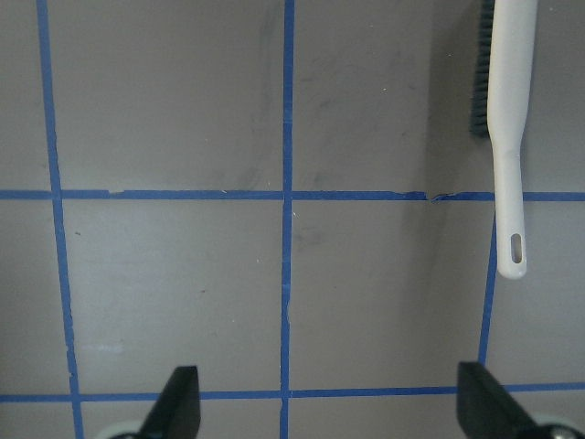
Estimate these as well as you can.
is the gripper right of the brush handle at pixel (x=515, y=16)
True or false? False.
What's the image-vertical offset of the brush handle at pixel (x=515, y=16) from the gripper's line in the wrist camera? Up by 22.0 centimetres.
